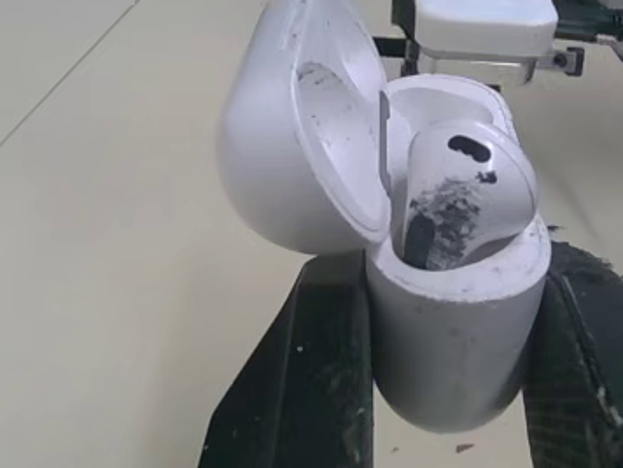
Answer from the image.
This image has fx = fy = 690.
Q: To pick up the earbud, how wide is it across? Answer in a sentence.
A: I'd put it at 0.014 m.
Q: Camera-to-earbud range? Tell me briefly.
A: Roughly 0.073 m.
